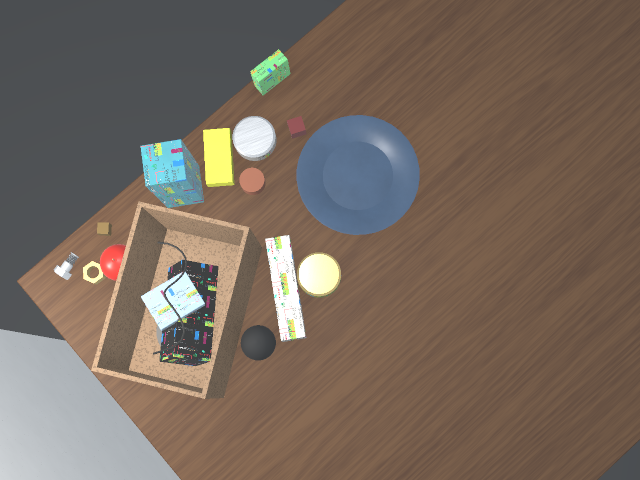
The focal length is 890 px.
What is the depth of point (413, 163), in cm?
175.1
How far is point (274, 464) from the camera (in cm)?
167.7
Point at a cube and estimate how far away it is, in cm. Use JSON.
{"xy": [296, 127], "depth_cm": 175.5}
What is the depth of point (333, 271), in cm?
169.9
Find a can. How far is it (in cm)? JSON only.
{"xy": [319, 275], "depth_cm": 169.9}
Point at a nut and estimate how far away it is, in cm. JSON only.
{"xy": [89, 269], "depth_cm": 174.3}
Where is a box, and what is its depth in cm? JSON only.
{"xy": [177, 297], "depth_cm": 158.8}
